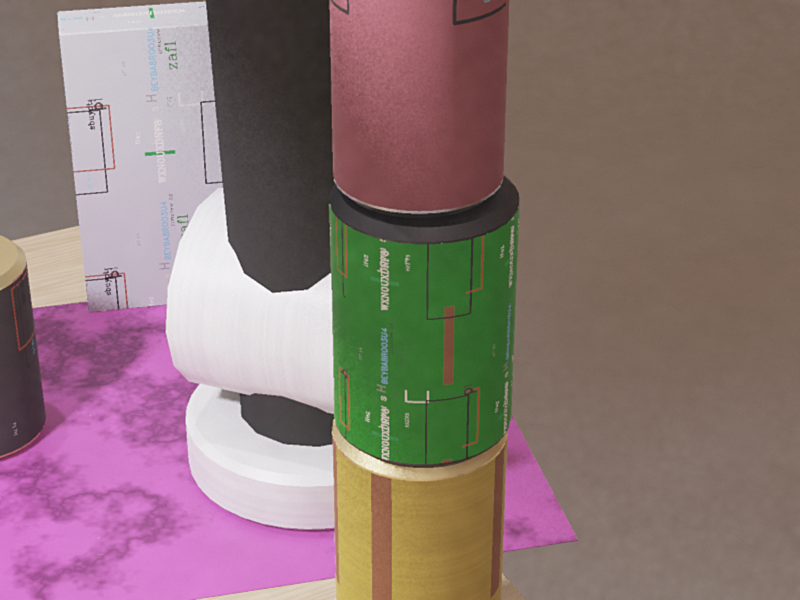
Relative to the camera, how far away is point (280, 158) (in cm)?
80.9

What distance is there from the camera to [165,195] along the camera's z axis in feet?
3.46

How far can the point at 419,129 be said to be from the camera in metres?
0.62

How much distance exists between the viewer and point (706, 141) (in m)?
2.90

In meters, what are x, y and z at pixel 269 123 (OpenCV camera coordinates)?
(-0.060, -0.082, 0.800)

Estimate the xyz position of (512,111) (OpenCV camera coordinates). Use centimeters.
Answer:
(19.6, -32.9, 300.9)

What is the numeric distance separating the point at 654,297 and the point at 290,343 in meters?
1.66

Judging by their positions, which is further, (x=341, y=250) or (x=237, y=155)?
(x=237, y=155)

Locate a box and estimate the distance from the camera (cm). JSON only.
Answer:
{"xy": [138, 142], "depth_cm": 103.3}

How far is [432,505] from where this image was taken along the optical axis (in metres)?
0.70

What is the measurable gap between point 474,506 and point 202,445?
0.23 m

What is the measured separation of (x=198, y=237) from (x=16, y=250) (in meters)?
0.12

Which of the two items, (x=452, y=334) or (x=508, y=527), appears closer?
(x=452, y=334)

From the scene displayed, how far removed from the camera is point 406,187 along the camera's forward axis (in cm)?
63.7

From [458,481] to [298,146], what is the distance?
191mm

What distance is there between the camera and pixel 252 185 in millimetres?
824

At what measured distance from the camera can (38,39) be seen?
3.30 m

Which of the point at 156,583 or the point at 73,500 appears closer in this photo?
the point at 156,583
